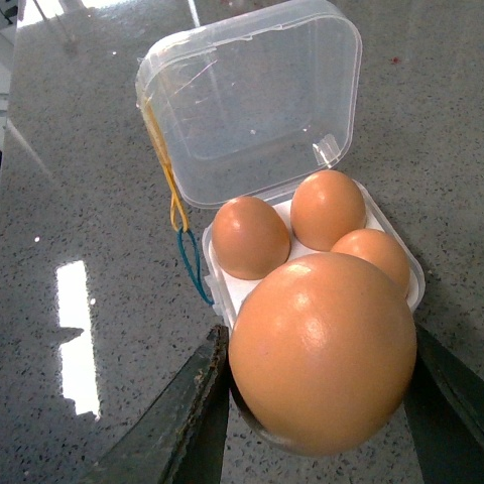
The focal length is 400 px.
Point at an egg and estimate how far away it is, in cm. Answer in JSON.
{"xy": [323, 350], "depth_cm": 7.7}
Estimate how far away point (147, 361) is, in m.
0.225
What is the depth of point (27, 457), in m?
0.202
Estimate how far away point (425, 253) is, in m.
0.242
